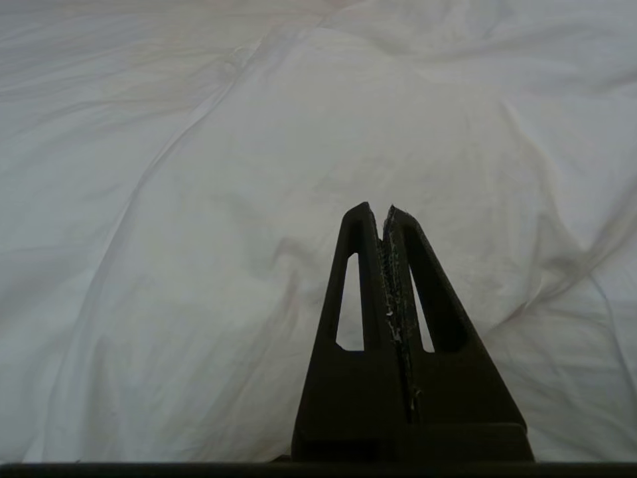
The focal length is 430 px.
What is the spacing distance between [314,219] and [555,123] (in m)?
0.208

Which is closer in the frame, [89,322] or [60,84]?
[89,322]

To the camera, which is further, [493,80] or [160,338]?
[493,80]

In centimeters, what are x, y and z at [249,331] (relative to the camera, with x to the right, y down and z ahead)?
(-4.1, 5.5, 25.9)

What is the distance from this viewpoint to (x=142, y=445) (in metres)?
0.253

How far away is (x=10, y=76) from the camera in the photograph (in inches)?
25.18

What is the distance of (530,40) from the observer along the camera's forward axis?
38.4 centimetres

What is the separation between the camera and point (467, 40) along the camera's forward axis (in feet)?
1.395

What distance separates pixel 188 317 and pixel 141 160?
19.8cm

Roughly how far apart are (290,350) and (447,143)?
6.60 inches

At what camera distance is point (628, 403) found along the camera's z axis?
342 millimetres

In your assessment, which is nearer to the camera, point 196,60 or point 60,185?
point 60,185

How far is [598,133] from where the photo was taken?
1.020 feet

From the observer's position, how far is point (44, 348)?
0.325 m

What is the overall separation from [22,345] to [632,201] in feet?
1.508

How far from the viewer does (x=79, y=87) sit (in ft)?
1.916

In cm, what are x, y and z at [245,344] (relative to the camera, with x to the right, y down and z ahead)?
(-4.3, 6.2, 25.8)

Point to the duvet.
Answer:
(190, 165)
